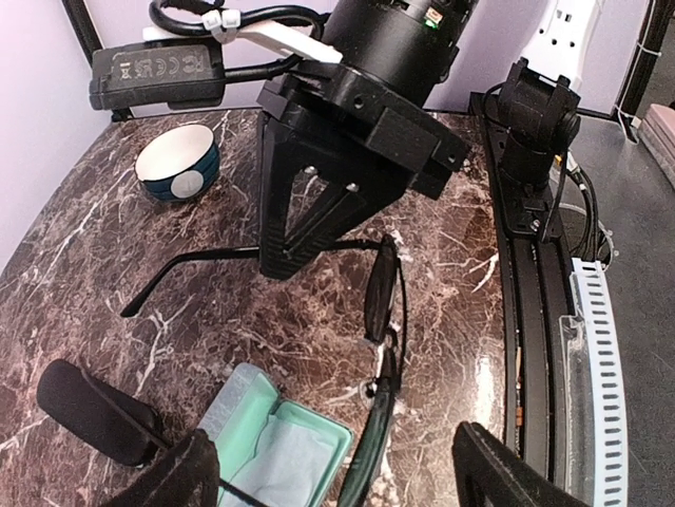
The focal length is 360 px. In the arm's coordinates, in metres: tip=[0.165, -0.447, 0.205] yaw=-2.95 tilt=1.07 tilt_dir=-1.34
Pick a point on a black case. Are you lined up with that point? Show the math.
Black case: at (66, 396)
Where the gripper would land, going straight down: (356, 474)
Error right in the picture ≈ -0.268 m
Error up in the picture ≈ 0.042 m
Picture right, in the arm's axes = (cos(yaw), sin(yaw)) = (cos(-2.95), sin(-2.95)) = (-0.982, -0.190)
Picture up, in the arm's axes = (-sin(yaw), cos(yaw)) = (0.190, -0.982)
Move = error right × picture right + error up × picture up = -0.268 × (-0.982, -0.190) + 0.042 × (0.190, -0.982) = (0.271, 0.010) m
New position = tip + move = (0.165, -0.447) + (0.271, 0.010) = (0.436, -0.437) m
Distance to move = √(0.271² + 0.010²) = 0.271 m
Lined up (within 0.02 m)? 0.271 ≥ 0.02, so no
